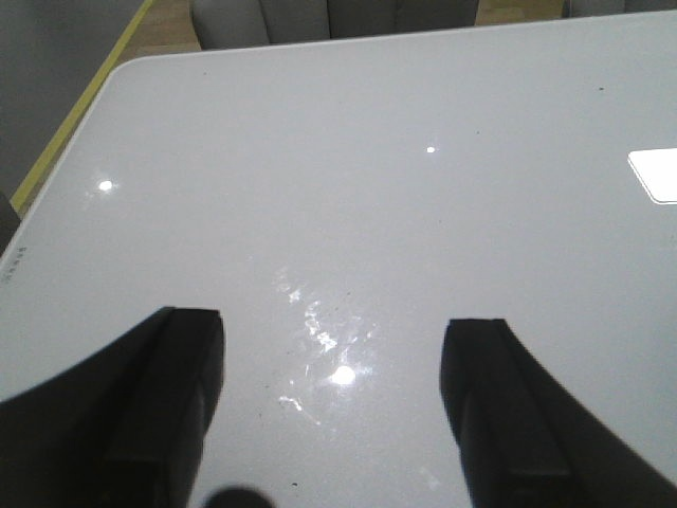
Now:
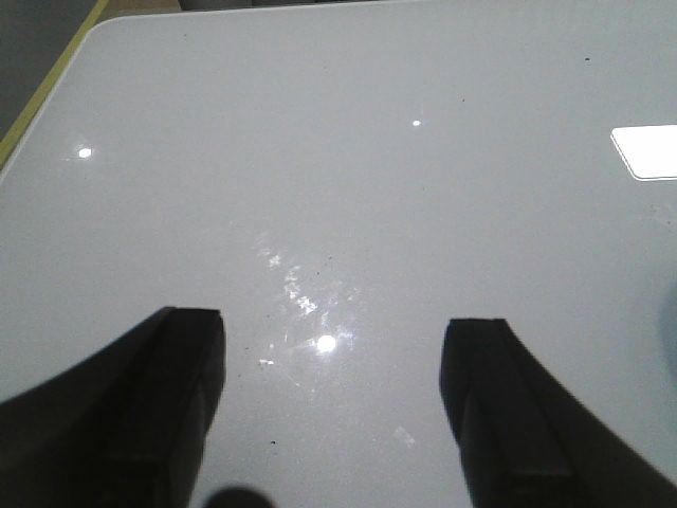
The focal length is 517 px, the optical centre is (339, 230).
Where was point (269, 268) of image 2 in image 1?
[289, 303]
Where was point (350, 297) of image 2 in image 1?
[369, 333]
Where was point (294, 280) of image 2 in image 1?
[314, 316]
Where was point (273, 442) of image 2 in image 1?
[294, 484]
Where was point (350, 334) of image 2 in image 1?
[370, 371]
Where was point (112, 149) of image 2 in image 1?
[135, 189]
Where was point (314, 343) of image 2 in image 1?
[335, 380]
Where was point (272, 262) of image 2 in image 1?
[292, 298]
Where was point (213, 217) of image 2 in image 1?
[232, 254]
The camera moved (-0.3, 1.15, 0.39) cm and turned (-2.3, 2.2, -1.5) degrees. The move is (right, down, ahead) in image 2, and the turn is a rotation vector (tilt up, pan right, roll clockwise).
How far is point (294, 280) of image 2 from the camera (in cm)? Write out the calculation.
Match in image 1: (314, 316)
Lens distortion: small
Corrected for the turn = (314, 316) rotated by (2.3, -2.2, 1.5) degrees = (292, 294)
Parallax in y = 294 − 280 = 14 px
Pixels from centre = 294 − 230 = 64 px
Depth = (focal length × move down − pixels from centre × move ahead) ÷ parallax = (517 × 1.15 − 64 × 0.39) ÷ 14 = (594.55 − 24.96) ÷ 14 = 569.59 ÷ 14 = 40.7 cm
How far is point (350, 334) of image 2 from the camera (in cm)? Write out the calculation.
Match in image 1: (370, 371)
Lens distortion: small
Corrected for the turn = (370, 371) rotated by (2.3, -2.2, 1.5) degrees = (347, 349)
Parallax in y = 349 − 334 = 15 px
Pixels from centre = 349 − 230 = 119 px
Depth = (focal length × move down − pixels from centre × move ahead) ÷ parallax = (517 × 1.15 − 119 × 0.39) ÷ 15 = (594.55 − 46.41) ÷ 15 = 548.14 ÷ 15 = 36.5 cm
